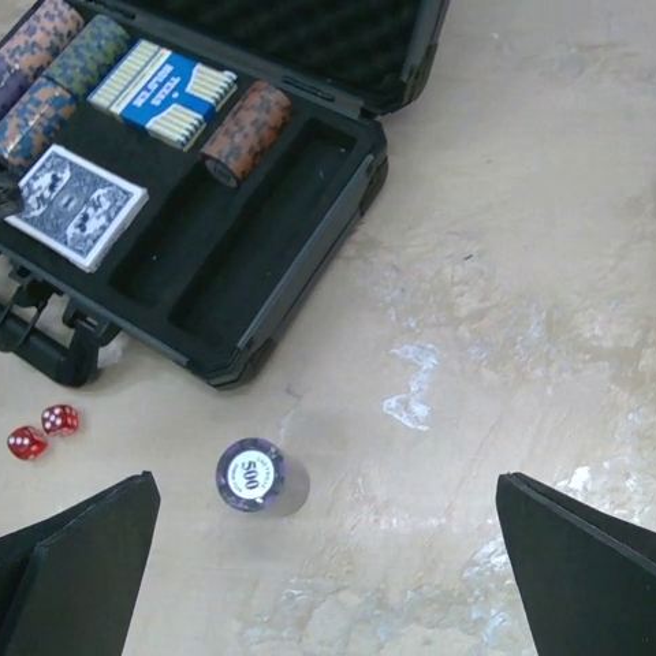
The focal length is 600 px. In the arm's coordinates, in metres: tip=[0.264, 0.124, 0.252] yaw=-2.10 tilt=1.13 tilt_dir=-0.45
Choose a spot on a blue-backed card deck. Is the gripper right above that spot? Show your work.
Blue-backed card deck: pixel (81, 201)
Spot straight below the gripper: (390, 537)
Gap right in the image ~ -0.199 m
Gap up in the image ~ 0.220 m
Image right, in the arm's axes = (cos(yaw), sin(yaw)) = (cos(-2.10), sin(-2.10)) = (-0.505, -0.863)
Image up, in the arm's axes = (-sin(yaw), cos(yaw)) = (0.863, -0.505)
Move = gap right * image right + gap up * image up = -0.199 * (-0.505, -0.863) + 0.220 * (0.863, -0.505) = (0.290, 0.061) m
Target = tip + move = (0.264, 0.124) + (0.290, 0.061) = (0.554, 0.185) m
Length of the move = sqrt(0.290**2 + 0.061**2) = 0.296 m
Lined up (within 0.02 m)? 0.296 >= 0.02, so no
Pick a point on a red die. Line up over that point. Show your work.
Red die: pixel (62, 417)
Spot straight below the gripper: (390, 537)
Gap right in the image ~ -0.218 m
Gap up in the image ~ 0.080 m
Image right, in the arm's axes = (cos(yaw), sin(yaw)) = (cos(-2.10), sin(-2.10)) = (-0.505, -0.863)
Image up, in the arm's axes = (-sin(yaw), cos(yaw)) = (0.863, -0.505)
Move = gap right * image right + gap up * image up = -0.218 * (-0.505, -0.863) + 0.080 * (0.863, -0.505) = (0.179, 0.148) m
Target = tip + move = (0.264, 0.124) + (0.179, 0.148) = (0.443, 0.272) m
Length of the move = sqrt(0.179**2 + 0.148**2) = 0.232 m
Lined up already (within 0.02 m)? 0.232 >= 0.02, so no
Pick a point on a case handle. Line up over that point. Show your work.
Case handle: pixel (66, 362)
Spot straight below the gripper: (390, 537)
Gap right in the image ~ -0.217 m
Gap up in the image ~ 0.117 m
Image right, in the arm's axes = (cos(yaw), sin(yaw)) = (cos(-2.10), sin(-2.10)) = (-0.505, -0.863)
Image up, in the arm's axes = (-sin(yaw), cos(yaw)) = (0.863, -0.505)
Move = gap right * image right + gap up * image up = -0.217 * (-0.505, -0.863) + 0.117 * (0.863, -0.505) = (0.211, 0.128) m
Target = tip + move = (0.264, 0.124) + (0.211, 0.128) = (0.475, 0.252) m
Length of the move = sqrt(0.211**2 + 0.128**2) = 0.247 m
Lined up already (within 0.02 m)? 0.247 >= 0.02, so no
